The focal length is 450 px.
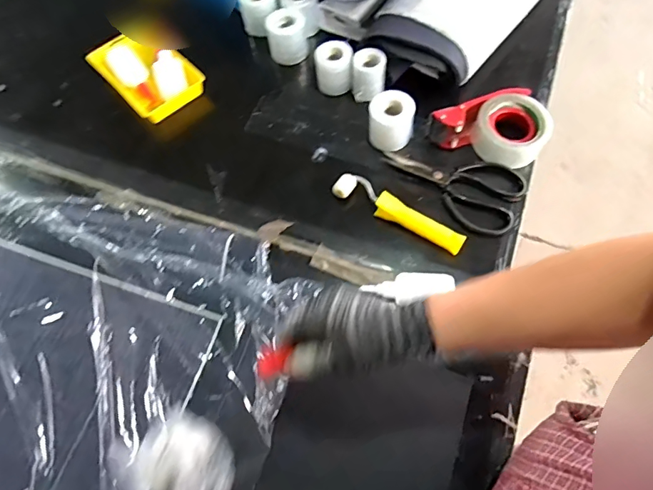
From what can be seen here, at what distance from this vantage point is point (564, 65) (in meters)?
1.851

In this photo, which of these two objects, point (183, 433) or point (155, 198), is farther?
point (155, 198)

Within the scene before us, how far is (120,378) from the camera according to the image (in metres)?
0.548

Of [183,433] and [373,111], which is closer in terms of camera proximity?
[183,433]

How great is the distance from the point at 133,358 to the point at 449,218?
46.1cm

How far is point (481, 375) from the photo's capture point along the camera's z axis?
0.556 metres

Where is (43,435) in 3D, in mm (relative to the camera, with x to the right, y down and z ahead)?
(-331, 223, 538)

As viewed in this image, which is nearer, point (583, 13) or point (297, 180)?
point (297, 180)

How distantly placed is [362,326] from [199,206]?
1.241 ft

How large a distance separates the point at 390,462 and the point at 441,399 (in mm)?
92

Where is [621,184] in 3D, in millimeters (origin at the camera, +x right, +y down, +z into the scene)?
(1042, -213, 1555)

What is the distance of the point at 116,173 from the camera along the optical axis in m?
0.717

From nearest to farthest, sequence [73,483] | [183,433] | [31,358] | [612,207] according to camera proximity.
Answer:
[183,433], [73,483], [31,358], [612,207]

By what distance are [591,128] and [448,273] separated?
4.644 feet

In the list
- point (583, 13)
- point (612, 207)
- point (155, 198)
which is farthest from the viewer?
point (583, 13)

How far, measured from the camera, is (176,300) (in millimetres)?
583

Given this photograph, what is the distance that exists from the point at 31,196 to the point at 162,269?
0.238 m

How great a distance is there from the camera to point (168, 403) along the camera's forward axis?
0.533 meters

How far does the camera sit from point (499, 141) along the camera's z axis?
65.9 cm

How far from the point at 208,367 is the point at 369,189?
32.6 centimetres

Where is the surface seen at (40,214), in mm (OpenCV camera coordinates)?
(-399, -43, 641)

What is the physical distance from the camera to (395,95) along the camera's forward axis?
26.05 inches

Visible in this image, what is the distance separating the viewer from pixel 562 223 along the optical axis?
4.793 ft
